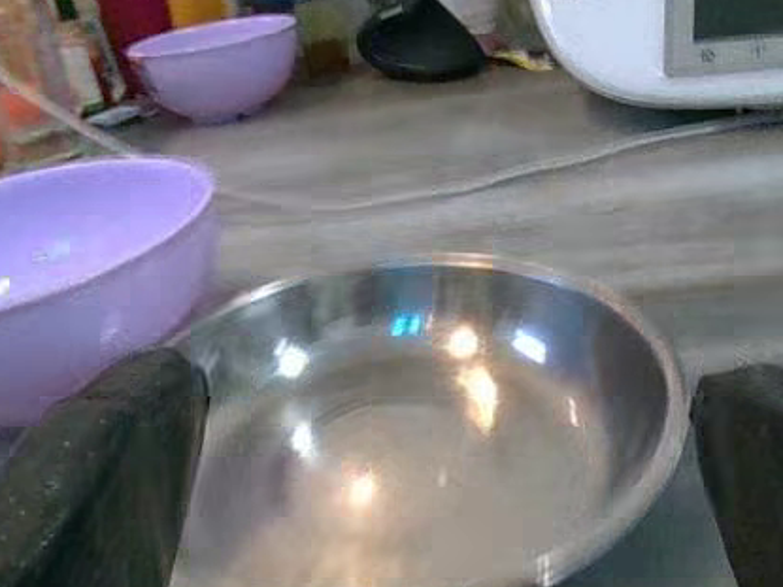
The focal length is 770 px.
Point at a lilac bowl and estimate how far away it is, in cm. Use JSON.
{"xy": [210, 72], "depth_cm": 56.9}
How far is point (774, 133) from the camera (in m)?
0.390
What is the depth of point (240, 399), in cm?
23.2
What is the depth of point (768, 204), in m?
0.323
